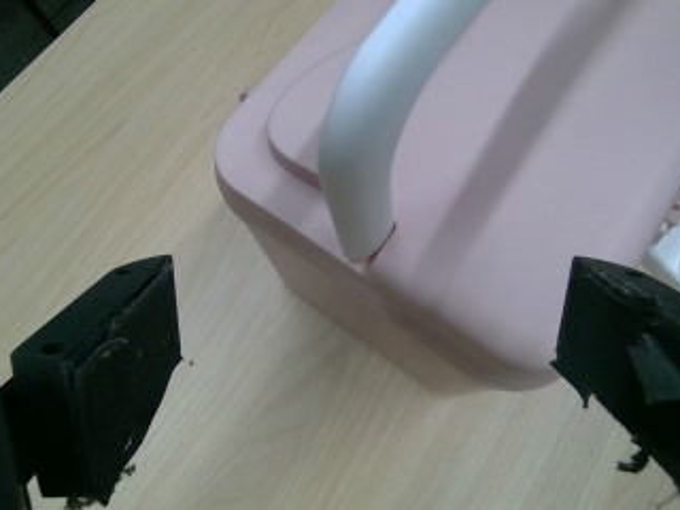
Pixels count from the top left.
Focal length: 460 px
1. Estimate the camera's range to the point at (x=281, y=402). [cm] No need to be exact.
28 centimeters
2. does the point at (x=428, y=336) exceed 8 centimeters in distance from the camera
Yes
3. Say the depth of the point at (x=634, y=389). [cm] No need to be exact.
8 centimeters
4. What depth does the camera see the point at (x=262, y=332) at, in cm? No need to be exact.
30 centimeters
5. what is distance of the point at (x=124, y=54) to the camera
[cm] No need to be exact.
39 centimeters
